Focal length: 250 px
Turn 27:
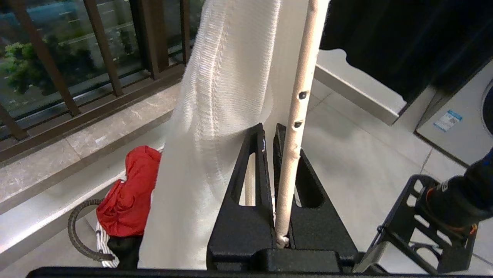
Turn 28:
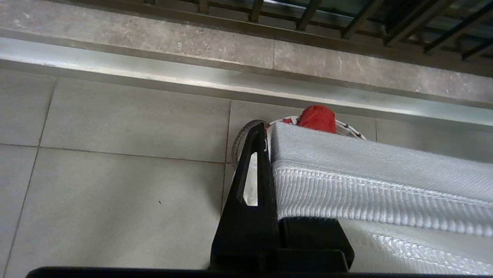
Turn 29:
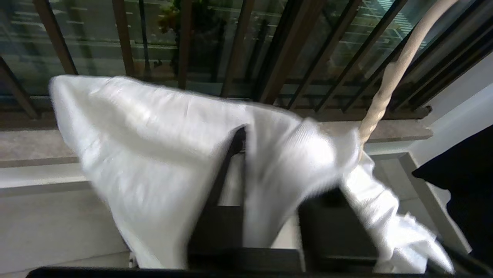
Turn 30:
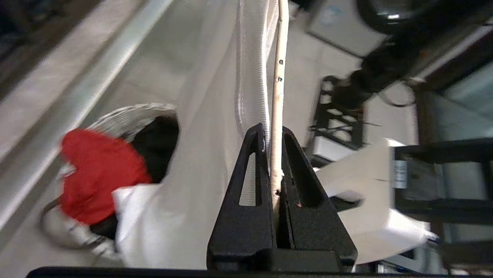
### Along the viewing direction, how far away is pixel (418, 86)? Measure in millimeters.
1472 millimetres

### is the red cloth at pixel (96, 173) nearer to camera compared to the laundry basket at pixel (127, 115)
Yep

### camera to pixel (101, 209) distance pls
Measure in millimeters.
549 millimetres

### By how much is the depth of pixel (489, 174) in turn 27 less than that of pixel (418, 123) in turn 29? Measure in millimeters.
825 millimetres

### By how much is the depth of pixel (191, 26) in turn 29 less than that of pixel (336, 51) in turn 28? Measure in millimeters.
126 millimetres

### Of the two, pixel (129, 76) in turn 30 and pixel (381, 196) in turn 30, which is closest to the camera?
Pixel (381, 196) in turn 30

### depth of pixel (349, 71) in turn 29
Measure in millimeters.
845 millimetres

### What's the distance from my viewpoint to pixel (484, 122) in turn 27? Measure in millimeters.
1166 millimetres

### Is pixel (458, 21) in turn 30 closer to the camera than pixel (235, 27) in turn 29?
Yep

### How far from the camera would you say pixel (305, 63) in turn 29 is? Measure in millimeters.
789 millimetres

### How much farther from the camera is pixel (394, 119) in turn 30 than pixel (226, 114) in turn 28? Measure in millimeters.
500 millimetres

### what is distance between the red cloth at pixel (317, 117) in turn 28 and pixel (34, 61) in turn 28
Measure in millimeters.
881 millimetres

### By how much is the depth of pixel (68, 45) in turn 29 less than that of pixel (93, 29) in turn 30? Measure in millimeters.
215 millimetres

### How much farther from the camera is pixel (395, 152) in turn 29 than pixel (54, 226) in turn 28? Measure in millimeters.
641 millimetres

